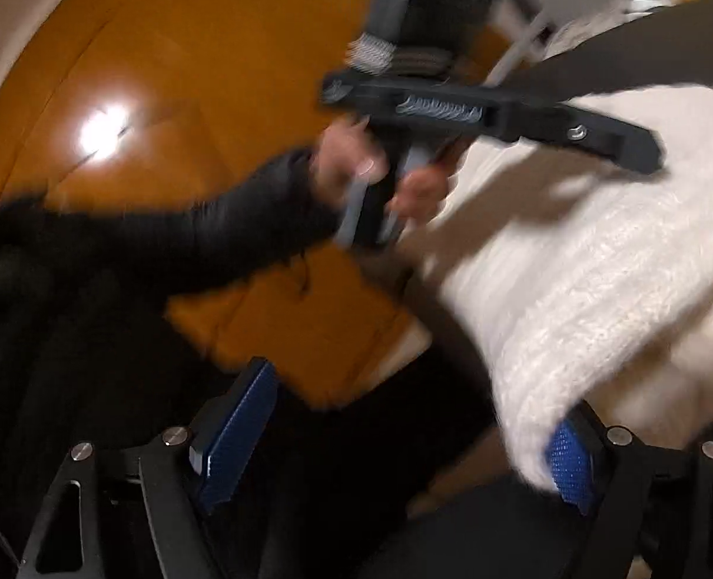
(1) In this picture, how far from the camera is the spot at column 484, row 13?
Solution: I'd say 15.4 centimetres.
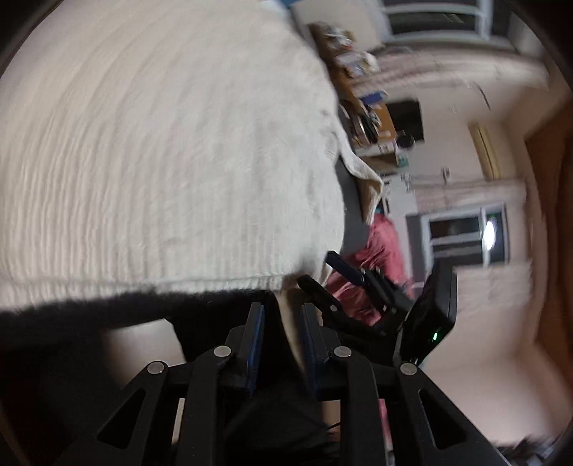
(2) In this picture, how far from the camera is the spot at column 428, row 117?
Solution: I'd say 179.0 centimetres.
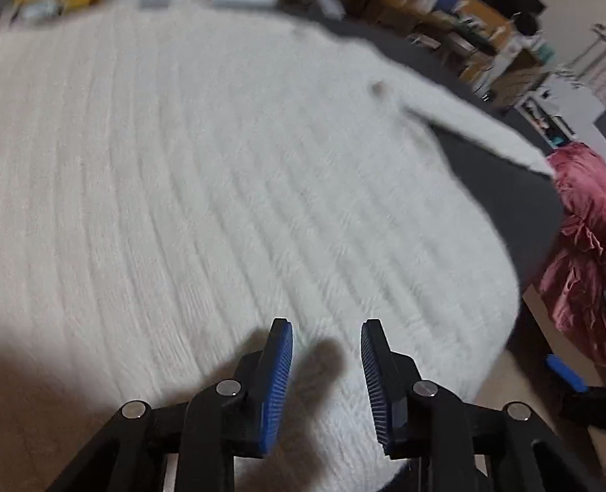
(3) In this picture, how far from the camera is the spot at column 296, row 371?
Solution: I'd say 12.4 centimetres.
